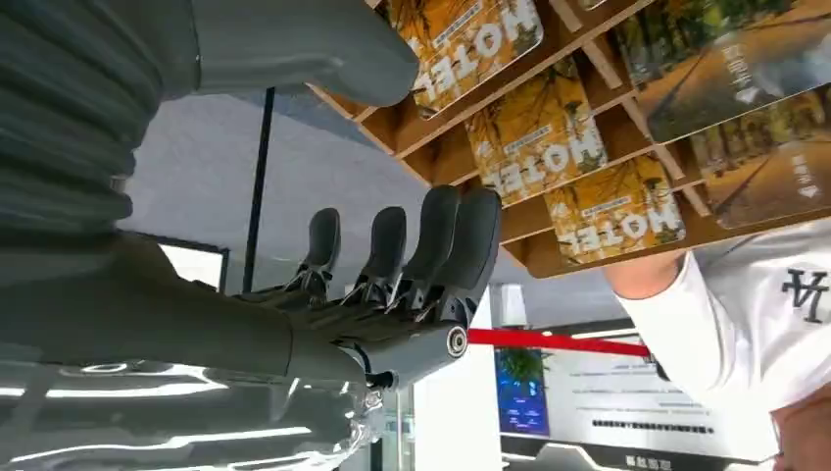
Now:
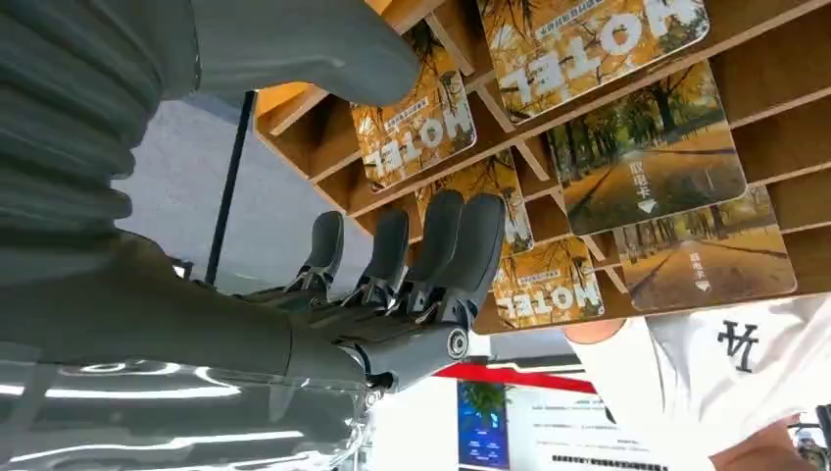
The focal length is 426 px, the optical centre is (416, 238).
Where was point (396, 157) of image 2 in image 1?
[449, 75]
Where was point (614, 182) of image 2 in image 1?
[704, 74]
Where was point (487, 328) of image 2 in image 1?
[546, 270]
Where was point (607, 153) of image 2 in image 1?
[692, 42]
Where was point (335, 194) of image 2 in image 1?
[381, 133]
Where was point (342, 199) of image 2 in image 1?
[387, 138]
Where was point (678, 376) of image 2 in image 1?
[738, 332]
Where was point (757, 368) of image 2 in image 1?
[827, 318]
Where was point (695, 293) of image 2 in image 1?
[798, 202]
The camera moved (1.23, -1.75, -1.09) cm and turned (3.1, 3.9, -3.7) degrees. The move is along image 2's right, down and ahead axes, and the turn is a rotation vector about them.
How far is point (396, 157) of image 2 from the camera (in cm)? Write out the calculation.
In image 1: (449, 75)
Lens distortion: small
Without the rotation = (449, 75) rotated by (-3.1, -3.9, 3.7) degrees = (429, 103)
Shift in y = 103 - 157 = -54 px
Pixels from centre = 103 - 238 = -135 px
Depth = (focal length * move down - pixels from centre * move ahead) / shift = (426 * (-1.75) - (-135) * (-1.09)) / (-54) = (-745.5 - 147.15) / (-54) = -892.65 / (-54) = 16.5 cm
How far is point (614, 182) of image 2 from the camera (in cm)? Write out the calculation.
In image 1: (704, 74)
Lens distortion: small
Without the rotation = (704, 74) rotated by (-3.1, -3.9, 3.7) degrees = (668, 123)
Shift in y = 123 - 182 = -59 px
Pixels from centre = 123 - 238 = -115 px
Depth = (focal length * move down - pixels from centre * move ahead) / shift = (426 * (-1.75) - (-115) * (-1.09)) / (-59) = (-745.5 - 125.35) / (-59) = -870.85 / (-59) = 14.8 cm
